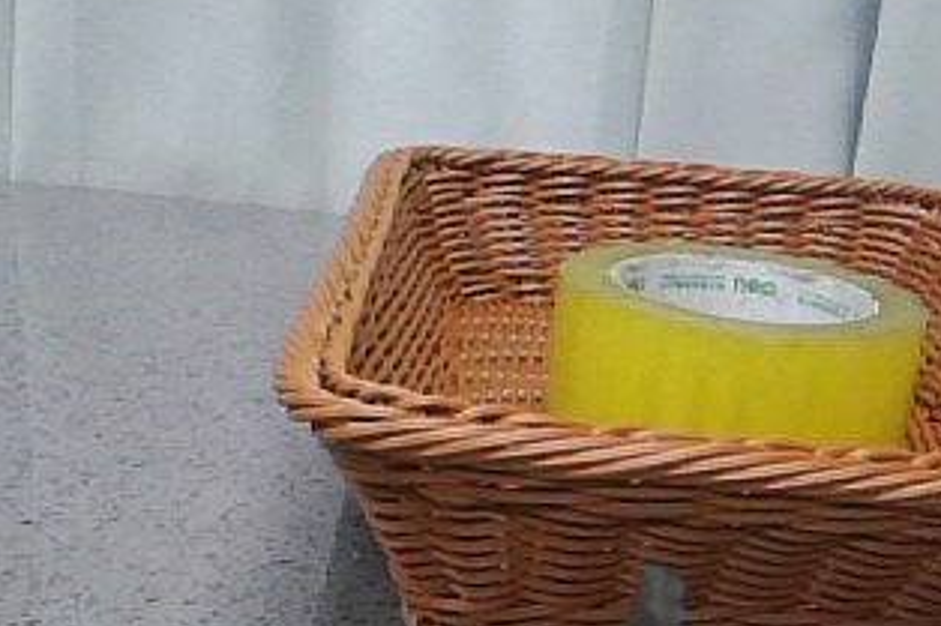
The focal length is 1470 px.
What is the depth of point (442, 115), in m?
0.76
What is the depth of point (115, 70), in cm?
74.4
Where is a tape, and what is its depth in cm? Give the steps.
Pixel: (675, 333)
Edges: (552, 324), (919, 359)
Size in the image = sqrt((919 - 552)**2 + (359 - 324)**2) = 369 px
Real size ~ 10.6 cm
Distance = focal length * real size / size in the image = 1470 * 10.6 / 369 = 42.2 cm
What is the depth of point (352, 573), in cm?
37.5
